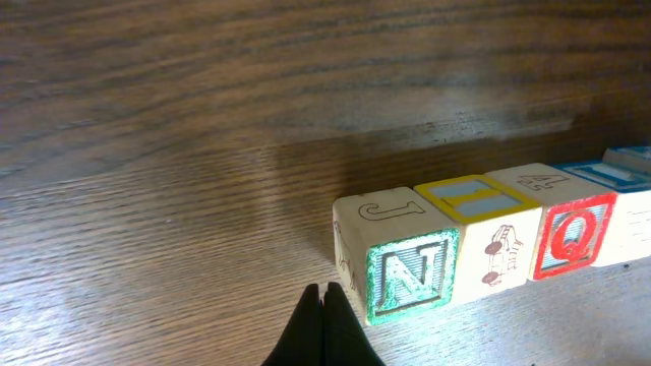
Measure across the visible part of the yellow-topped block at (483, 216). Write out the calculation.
Real size ≈ 4.2 cm
Edges: (470, 174), (507, 288)
Apparent size = sqrt((507 - 470)^2 + (288 - 174)^2) = 120 px
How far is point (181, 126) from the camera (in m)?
0.093
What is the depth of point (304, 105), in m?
0.101
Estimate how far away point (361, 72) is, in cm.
10.2
